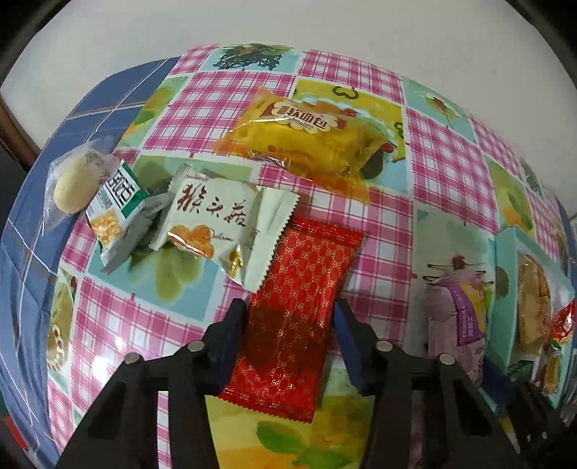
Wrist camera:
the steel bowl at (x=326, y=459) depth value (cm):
not in view
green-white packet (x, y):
(x=115, y=205)
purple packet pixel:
(x=457, y=318)
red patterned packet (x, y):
(x=303, y=289)
